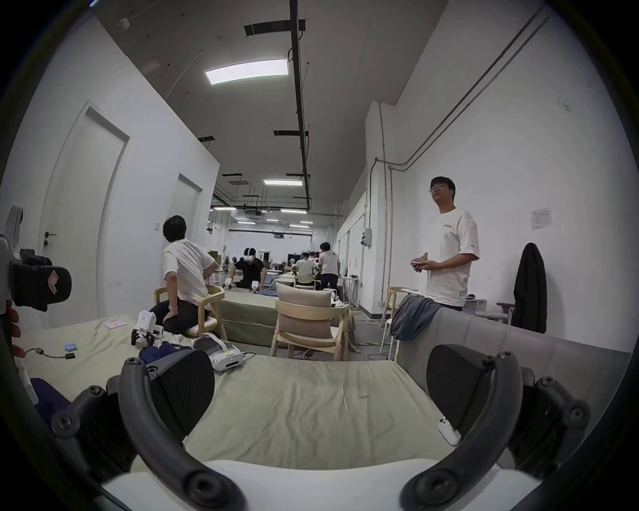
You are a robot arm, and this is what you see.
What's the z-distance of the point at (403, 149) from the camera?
~3.61 m
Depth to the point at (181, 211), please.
~2.69 m
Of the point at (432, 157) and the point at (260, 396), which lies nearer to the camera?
The point at (260, 396)
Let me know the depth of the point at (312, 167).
~7.64 m
